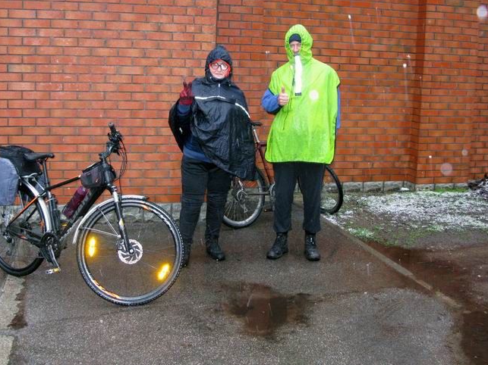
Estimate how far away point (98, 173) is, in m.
4.227
